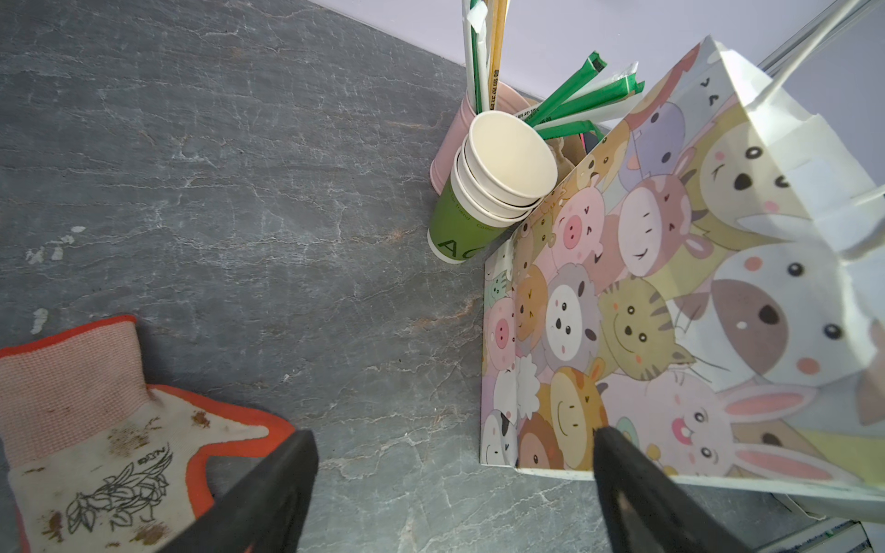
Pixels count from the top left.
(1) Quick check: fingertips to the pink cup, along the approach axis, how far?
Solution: 359 millimetres.
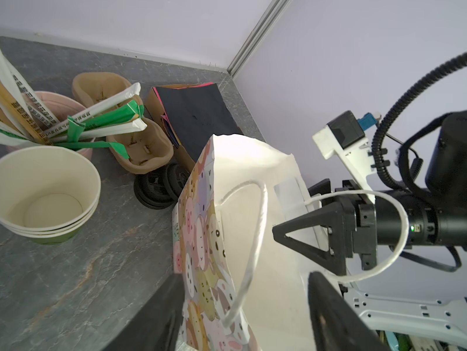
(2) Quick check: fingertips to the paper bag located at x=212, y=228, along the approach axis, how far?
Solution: 89 millimetres.
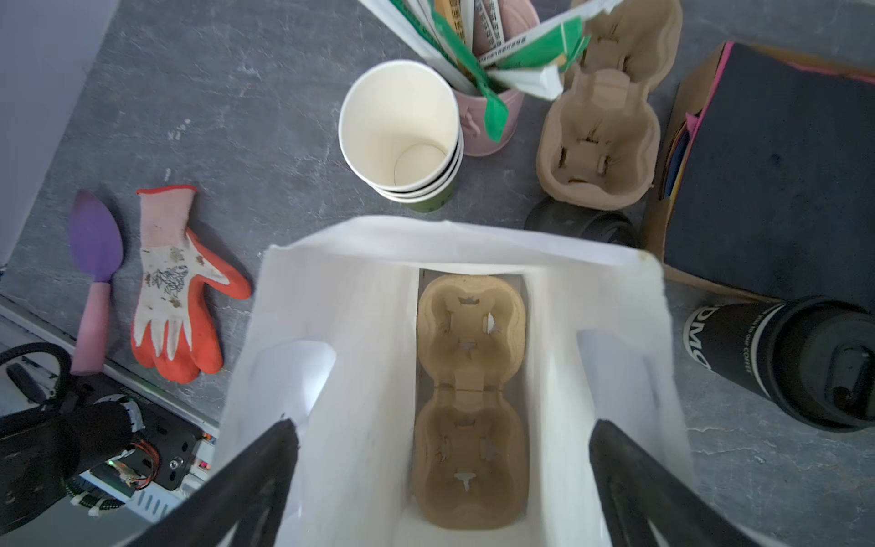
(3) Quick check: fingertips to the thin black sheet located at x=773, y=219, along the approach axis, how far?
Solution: 208 millimetres.
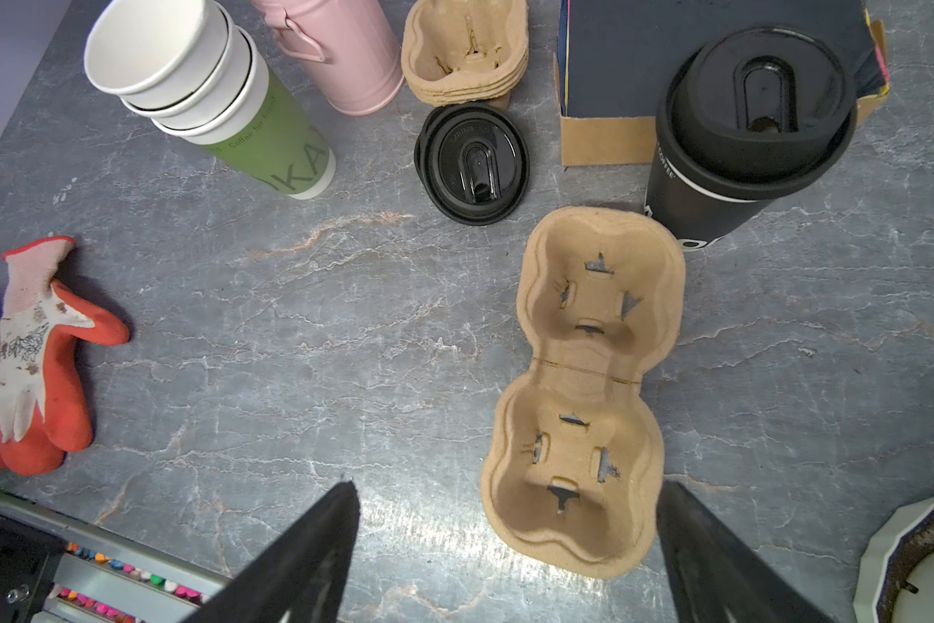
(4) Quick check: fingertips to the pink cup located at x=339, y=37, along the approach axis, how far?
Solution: 284 millimetres.
